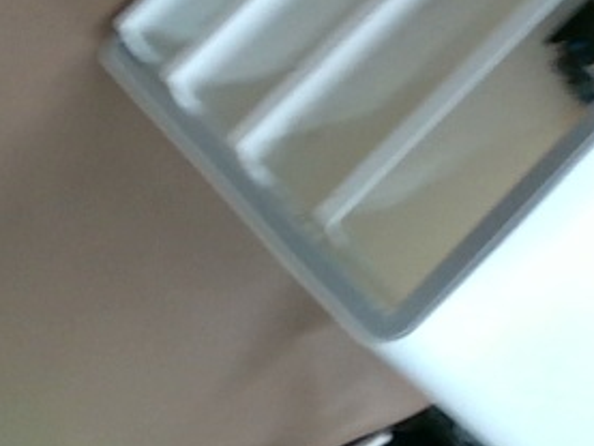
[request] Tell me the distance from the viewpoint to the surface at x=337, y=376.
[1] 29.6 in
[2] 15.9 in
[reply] [1] 29.6 in
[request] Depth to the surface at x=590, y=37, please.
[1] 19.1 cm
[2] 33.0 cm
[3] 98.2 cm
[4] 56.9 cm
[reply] [2] 33.0 cm
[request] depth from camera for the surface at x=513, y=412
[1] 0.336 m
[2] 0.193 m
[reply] [1] 0.336 m
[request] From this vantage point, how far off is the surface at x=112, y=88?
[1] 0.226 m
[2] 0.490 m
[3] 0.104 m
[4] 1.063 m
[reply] [2] 0.490 m
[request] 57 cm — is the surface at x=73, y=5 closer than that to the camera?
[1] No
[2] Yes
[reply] [2] Yes
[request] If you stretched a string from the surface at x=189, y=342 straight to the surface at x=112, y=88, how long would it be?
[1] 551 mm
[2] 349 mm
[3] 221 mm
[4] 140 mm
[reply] [3] 221 mm
